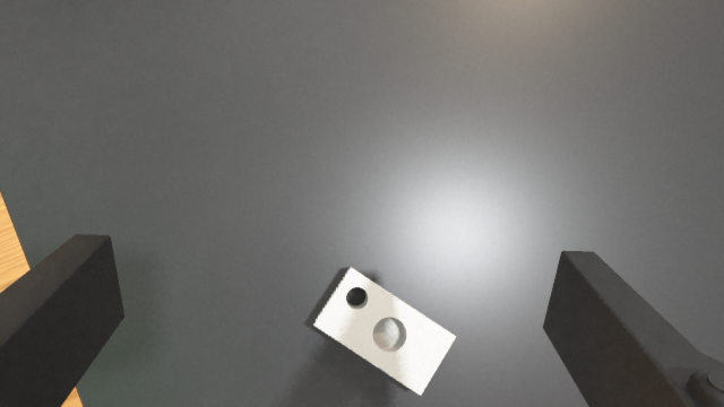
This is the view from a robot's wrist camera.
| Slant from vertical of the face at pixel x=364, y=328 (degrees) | 90 |
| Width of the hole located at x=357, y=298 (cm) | 1.1 |
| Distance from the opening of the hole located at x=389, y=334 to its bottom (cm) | 1.0 |
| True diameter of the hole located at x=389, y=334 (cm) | 1.6 |
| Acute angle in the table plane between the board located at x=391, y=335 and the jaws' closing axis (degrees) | 31 |
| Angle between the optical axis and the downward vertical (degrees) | 7 |
